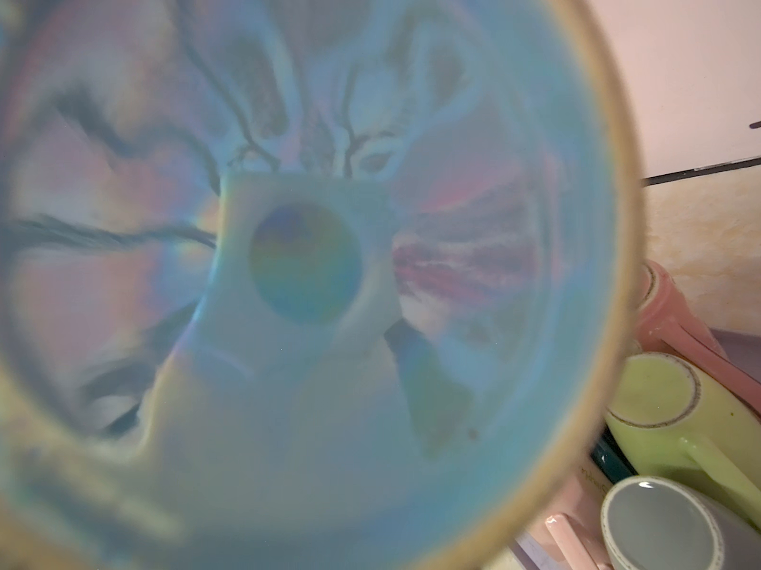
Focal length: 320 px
jaws-to-grey ceramic mug seen at [669, 529] translation: Right: 16.5 cm; down: 10.5 cm; forward: 3.6 cm
gripper lateral delta to the pink ceramic mug seen at [675, 320]: Right: 23.6 cm
fingertips to the pink ceramic mug seen at [675, 320] along approach axis: 14.2 cm
